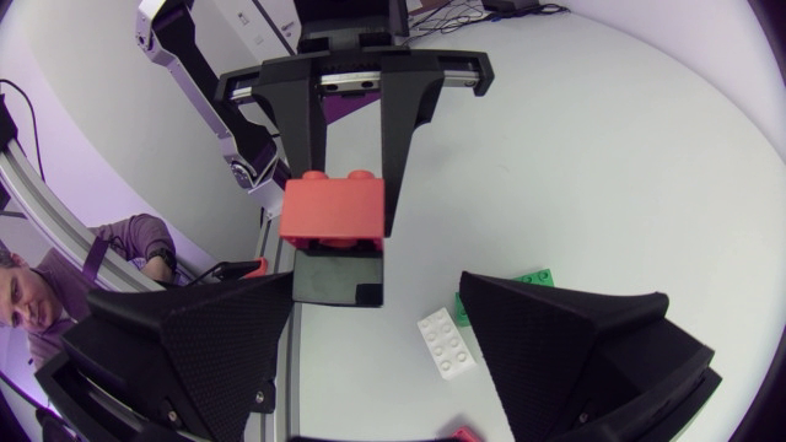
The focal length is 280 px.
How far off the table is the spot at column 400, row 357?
0.0 cm
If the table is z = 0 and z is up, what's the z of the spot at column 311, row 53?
24.9 cm
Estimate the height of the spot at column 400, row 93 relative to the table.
21.6 cm
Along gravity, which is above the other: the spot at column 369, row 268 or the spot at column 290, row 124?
the spot at column 290, row 124
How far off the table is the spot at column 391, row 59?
22.7 cm
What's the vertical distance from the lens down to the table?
26.8 cm
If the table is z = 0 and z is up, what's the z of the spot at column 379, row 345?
0.0 cm
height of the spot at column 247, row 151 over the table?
15.5 cm
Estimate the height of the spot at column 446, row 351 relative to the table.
1.9 cm
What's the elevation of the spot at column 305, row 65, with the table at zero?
24.6 cm
